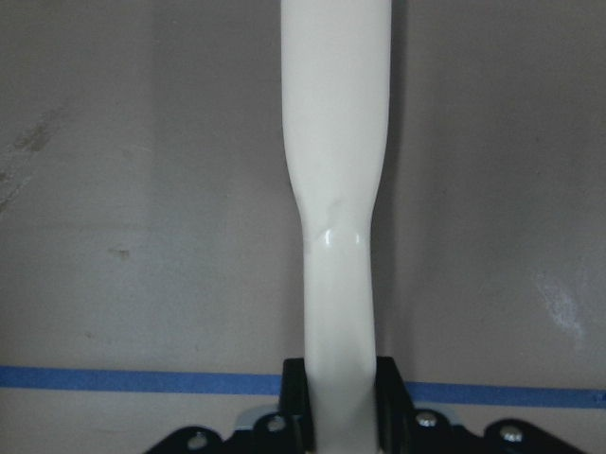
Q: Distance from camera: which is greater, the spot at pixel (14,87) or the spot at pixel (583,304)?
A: the spot at pixel (583,304)
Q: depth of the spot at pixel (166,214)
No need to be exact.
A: approx. 20 centimeters
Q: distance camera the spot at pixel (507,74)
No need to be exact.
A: approx. 22 centimeters
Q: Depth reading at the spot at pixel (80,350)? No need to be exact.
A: approx. 20 centimeters
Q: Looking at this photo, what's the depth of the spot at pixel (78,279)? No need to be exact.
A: approx. 20 centimeters
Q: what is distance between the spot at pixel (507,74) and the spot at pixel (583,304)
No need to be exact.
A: approx. 12 centimeters
